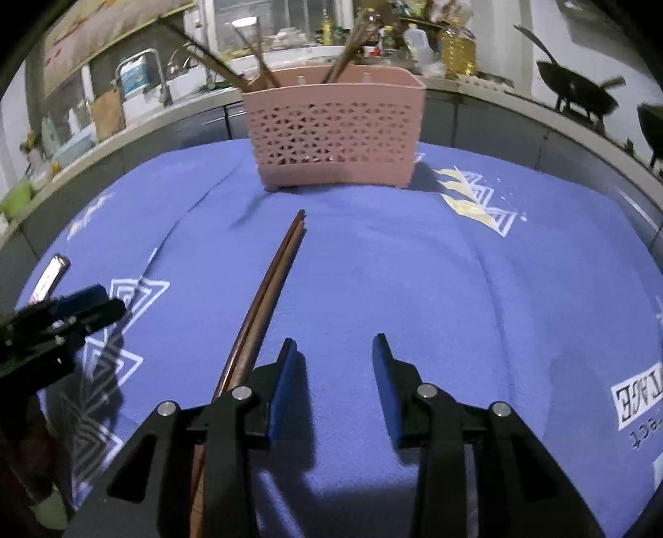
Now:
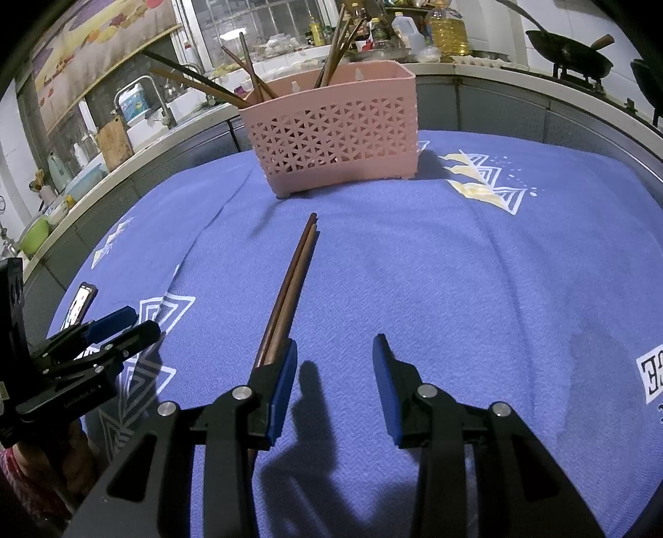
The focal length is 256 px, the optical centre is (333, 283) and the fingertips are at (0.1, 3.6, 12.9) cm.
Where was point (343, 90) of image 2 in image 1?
[351, 89]
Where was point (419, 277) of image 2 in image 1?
[407, 287]
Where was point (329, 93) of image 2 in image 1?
[336, 90]
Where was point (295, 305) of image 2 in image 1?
[275, 303]
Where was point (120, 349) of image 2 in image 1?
[83, 323]
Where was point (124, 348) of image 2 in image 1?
[87, 323]
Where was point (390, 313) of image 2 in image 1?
[375, 319]
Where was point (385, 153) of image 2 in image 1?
[382, 159]
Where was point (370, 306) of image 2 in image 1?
[354, 310]
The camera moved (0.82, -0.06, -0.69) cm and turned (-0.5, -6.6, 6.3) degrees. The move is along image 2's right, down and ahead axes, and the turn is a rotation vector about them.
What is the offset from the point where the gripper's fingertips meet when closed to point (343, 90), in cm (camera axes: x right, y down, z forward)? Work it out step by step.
Same point in image 1: (351, 89)
Lens distortion: too large to triangulate
Depth by eye: about 16.8 cm
Right of the camera: about 0.8 cm
Down from the camera: about -16.2 cm
Offset = (right, down, depth) - fingertips = (0.8, -16.2, 16.8) - (0.1, 3.6, 12.9) = (0.7, -19.8, 3.9) cm
Between the fingers? no
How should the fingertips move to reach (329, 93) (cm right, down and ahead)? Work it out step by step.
Same point in image 1: (336, 90)
Lens distortion: too large to triangulate
Depth by eye: about 17.0 cm
Right of the camera: about -0.4 cm
Down from the camera: about -15.9 cm
Offset = (right, down, depth) - fingertips = (-0.4, -15.9, 17.0) - (0.1, 3.6, 12.9) = (-0.5, -19.5, 4.1) cm
Between the fingers? no
